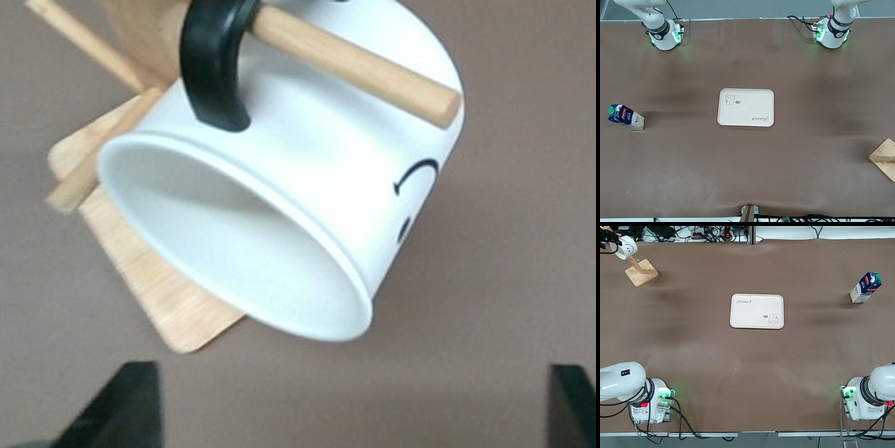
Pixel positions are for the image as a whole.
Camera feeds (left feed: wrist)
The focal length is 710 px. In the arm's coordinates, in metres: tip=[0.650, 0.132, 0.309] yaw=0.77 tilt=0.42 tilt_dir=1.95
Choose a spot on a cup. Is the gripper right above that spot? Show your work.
Cup: pixel (296, 179)
Where the gripper would land: (304, 377)
Offset right in the image ≈ -0.015 m
Offset up in the image ≈ 0.056 m
Image right, in the arm's axes = (cos(yaw), sin(yaw)) = (cos(0.77), sin(0.77)) = (0.718, 0.696)
Image up, in the arm's axes = (-sin(yaw), cos(yaw)) = (-0.696, 0.718)
Move = offset right × image right + offset up × image up = -0.015 × (0.718, 0.696) + 0.056 × (-0.696, 0.718) = (-0.050, 0.030) m
Goal = tip + move = (0.650, 0.132) + (-0.050, 0.030) = (0.600, 0.162) m
Distance to move = √((-0.050)² + 0.030²) = 0.058 m
Lined up (within 0.02 m)? 0.058 ≥ 0.02, so no
